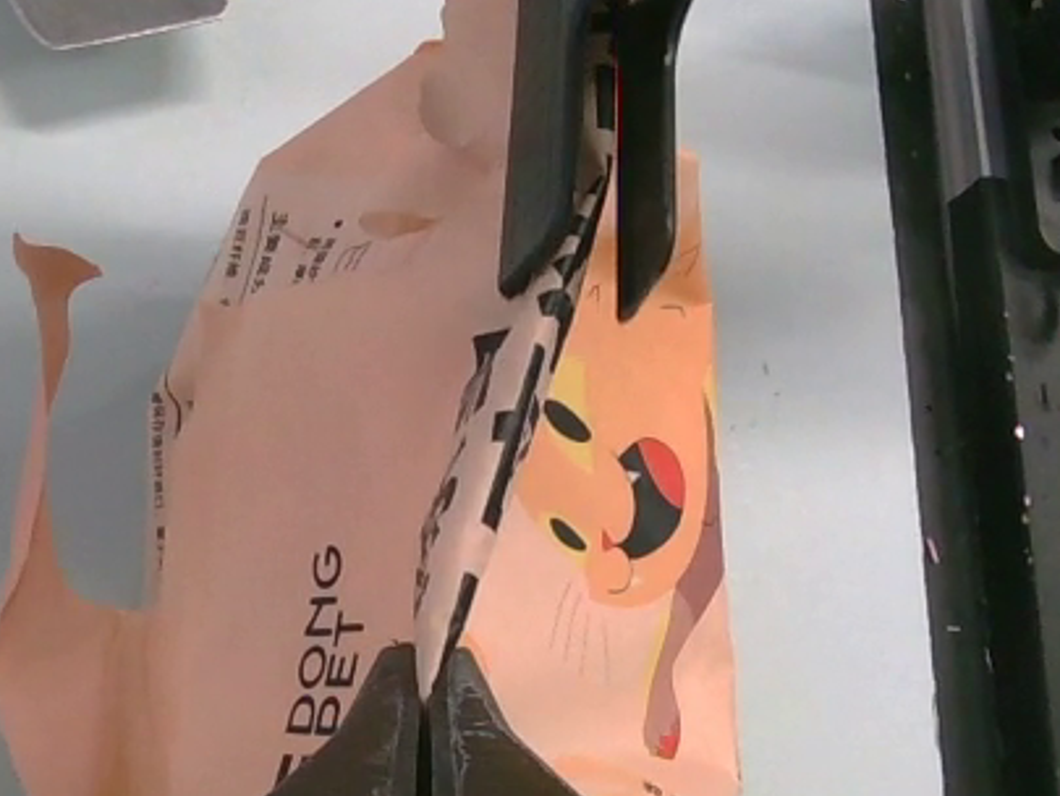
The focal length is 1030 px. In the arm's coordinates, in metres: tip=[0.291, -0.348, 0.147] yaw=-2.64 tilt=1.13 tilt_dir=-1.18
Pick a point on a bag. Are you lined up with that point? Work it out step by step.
Bag: pixel (404, 454)
Where the gripper would land if lowered straight down: (425, 655)
Error right in the picture ≈ -0.001 m
Error up in the picture ≈ 0.033 m
Picture right, in the arm's axes = (cos(yaw), sin(yaw)) = (cos(-2.64), sin(-2.64)) = (-0.877, -0.481)
Picture up, in the arm's axes = (-sin(yaw), cos(yaw)) = (0.481, -0.877)
Move = error right * picture right + error up * picture up = -0.001 * (-0.877, -0.481) + 0.033 * (0.481, -0.877) = (0.017, -0.028) m
Goal = tip + move = (0.291, -0.348) + (0.017, -0.028) = (0.308, -0.376) m
Distance to move = sqrt(0.017^2 + (-0.028)^2) = 0.033 m
Lined up (within 0.02 m)? 0.033 >= 0.02, so no
